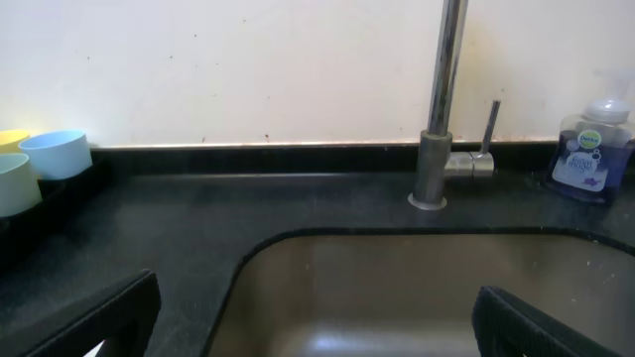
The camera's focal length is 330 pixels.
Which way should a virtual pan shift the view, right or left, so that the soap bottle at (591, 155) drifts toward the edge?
left

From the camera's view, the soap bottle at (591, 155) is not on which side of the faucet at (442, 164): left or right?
left

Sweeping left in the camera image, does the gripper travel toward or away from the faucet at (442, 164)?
away from

